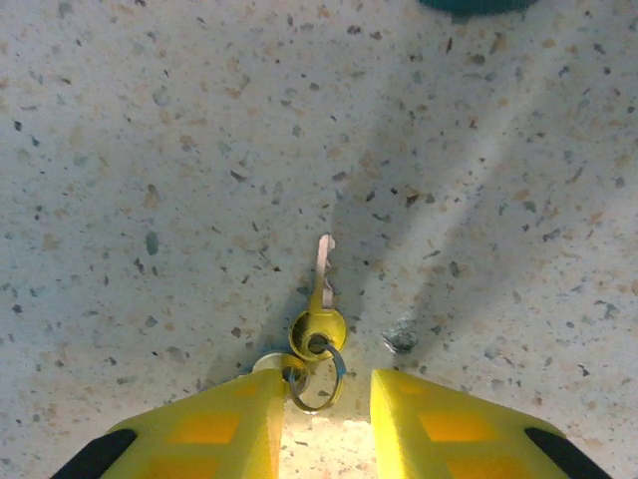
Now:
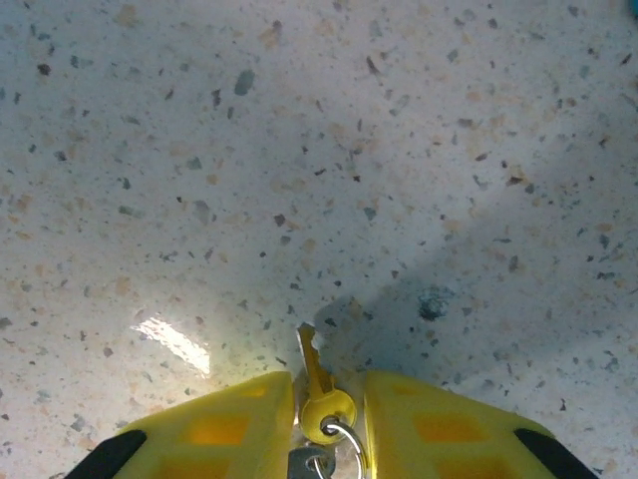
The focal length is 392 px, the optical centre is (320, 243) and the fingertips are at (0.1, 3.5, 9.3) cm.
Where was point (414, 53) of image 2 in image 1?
[265, 147]
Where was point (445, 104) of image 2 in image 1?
[313, 171]
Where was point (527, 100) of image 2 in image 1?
[381, 128]
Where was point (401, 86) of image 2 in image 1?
[269, 178]
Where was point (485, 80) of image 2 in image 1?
[335, 133]
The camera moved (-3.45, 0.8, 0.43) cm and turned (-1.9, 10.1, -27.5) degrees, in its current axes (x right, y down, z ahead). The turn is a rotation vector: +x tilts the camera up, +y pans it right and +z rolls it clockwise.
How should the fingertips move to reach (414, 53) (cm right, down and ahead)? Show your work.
Match in image 1: (265, 147)
Lens distortion: small
With the camera's turn undone = (265, 147) rotated by (1.9, -10.1, 27.5) degrees = (251, 99)
Shift in x = 251 - 414 = -163 px
Pixels from centre = 251 - 320 = -69 px
Depth = (focal length * move right - pixels from centre * move ahead) / shift = (392 * (-3.45) - (-69) * 0.43) / (-163) = (-1352.4 - (-29.67)) / (-163) = -1322.73 / (-163) = 8.1 cm
Right of the camera = (x - centre x) * depth / focal length = (414 - 320) * 8.1 / 392 = 1.9 cm
Down from the camera = (y - centre y) * depth / focal length = (53 - 243) * 8.1 / 392 = -3.9 cm
Offset = (right, down, depth) - fingertips = (1.9, -3.9, 8.1) - (0.1, 3.5, 9.3) = (1.8, -7.4, -1.2) cm
Between the fingers? no
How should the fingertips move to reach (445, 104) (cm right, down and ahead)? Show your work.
Match in image 1: (313, 171)
Lens distortion: small
With the camera's turn undone = (313, 171) rotated by (1.9, -10.1, 27.5) degrees = (283, 146)
Shift in x = 283 - 445 = -162 px
Pixels from centre = 283 - 320 = -37 px
Depth = (focal length * move right - pixels from centre * move ahead) / shift = (392 * (-3.45) - (-37) * 0.43) / (-162) = (-1352.4 - (-15.91)) / (-162) = -1336.49 / (-162) = 8.2 cm
Right of the camera = (x - centre x) * depth / focal length = (445 - 320) * 8.2 / 392 = 2.6 cm
Down from the camera = (y - centre y) * depth / focal length = (104 - 243) * 8.2 / 392 = -2.9 cm
Offset = (right, down, depth) - fingertips = (2.6, -2.9, 8.2) - (0.1, 3.5, 9.3) = (2.5, -6.4, -1.1) cm
Between the fingers? no
